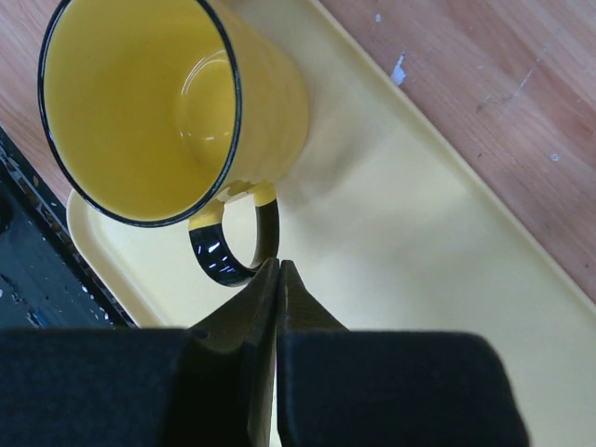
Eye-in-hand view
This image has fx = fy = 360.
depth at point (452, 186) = 6.8 inches
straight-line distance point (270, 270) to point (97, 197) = 2.9 inches
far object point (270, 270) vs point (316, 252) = Point (316, 252)
